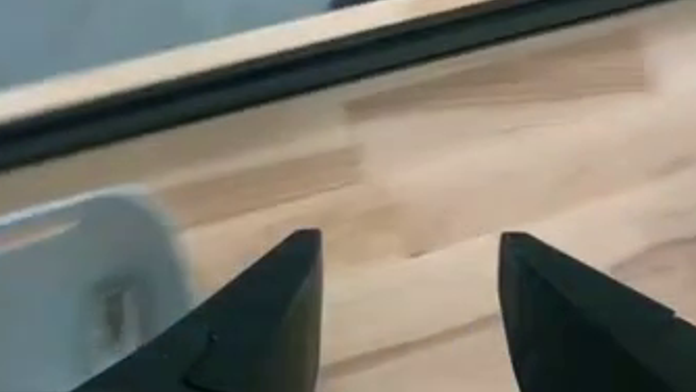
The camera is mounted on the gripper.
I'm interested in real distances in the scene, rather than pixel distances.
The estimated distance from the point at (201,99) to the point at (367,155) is 9.1 cm.
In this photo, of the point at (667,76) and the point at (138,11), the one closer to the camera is the point at (667,76).
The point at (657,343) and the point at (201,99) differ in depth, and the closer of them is the point at (657,343).
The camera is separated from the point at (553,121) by 36.6 cm.
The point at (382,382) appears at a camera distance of 33.4 cm.
